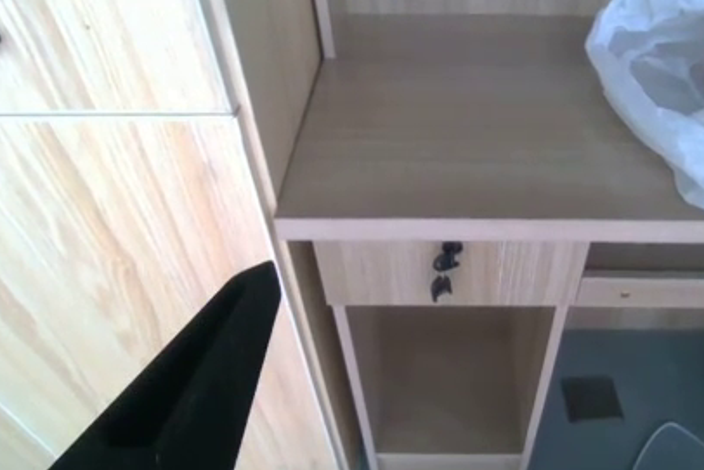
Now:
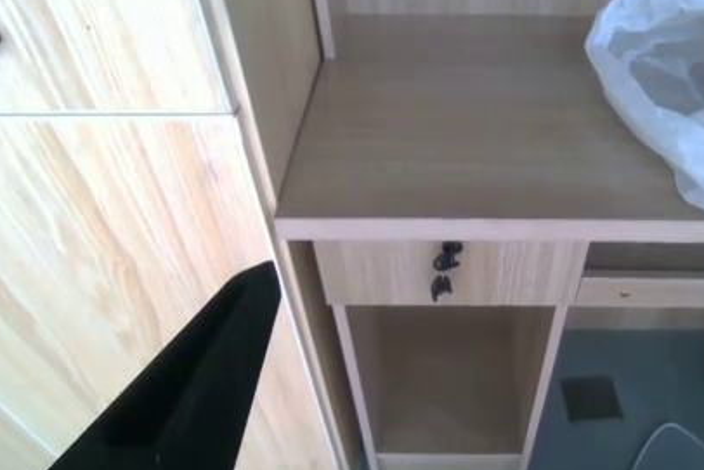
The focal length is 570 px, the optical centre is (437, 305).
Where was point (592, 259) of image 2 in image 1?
[592, 259]
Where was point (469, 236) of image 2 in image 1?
[469, 237]
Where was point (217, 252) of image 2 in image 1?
[217, 253]
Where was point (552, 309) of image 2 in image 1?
[552, 309]
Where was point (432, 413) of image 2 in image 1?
[432, 413]
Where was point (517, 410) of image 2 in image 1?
[517, 410]
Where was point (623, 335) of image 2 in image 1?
[623, 335]
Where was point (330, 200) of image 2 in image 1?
[330, 200]
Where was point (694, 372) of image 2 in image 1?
[694, 371]
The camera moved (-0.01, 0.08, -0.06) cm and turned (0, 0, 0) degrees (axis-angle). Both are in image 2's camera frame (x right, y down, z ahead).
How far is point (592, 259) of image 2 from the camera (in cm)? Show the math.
Match in image 1: (592, 259)
Lens distortion: small
With the camera's turn undone = (592, 259) rotated by (0, 0, 0) degrees = (592, 259)
Disparity in x = 592 − 592 = 0 px, too small to triangulate
Depth by eye ≈ 64.3 cm
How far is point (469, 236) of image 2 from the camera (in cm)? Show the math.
Match in image 1: (469, 237)
Lens distortion: small
With the camera's turn undone = (469, 237) rotated by (0, 0, 0) degrees = (469, 237)
Disparity in y = 237 − 236 = 1 px, too small to triangulate
Depth by eye ≈ 56.5 cm
